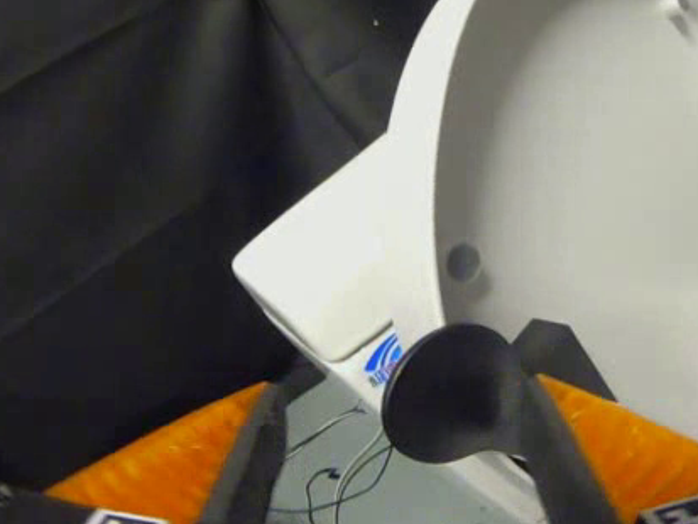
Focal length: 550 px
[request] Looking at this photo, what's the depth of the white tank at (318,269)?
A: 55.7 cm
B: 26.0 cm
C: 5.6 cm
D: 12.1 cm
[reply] B
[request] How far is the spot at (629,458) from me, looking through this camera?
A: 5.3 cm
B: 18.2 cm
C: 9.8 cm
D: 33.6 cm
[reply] C
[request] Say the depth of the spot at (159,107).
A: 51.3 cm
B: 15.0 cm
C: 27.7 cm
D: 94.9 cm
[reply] D
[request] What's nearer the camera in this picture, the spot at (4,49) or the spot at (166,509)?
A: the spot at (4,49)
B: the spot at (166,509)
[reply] B
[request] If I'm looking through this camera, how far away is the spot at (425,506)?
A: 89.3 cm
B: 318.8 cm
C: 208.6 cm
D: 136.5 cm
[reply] A
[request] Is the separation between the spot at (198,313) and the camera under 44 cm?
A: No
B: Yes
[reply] A
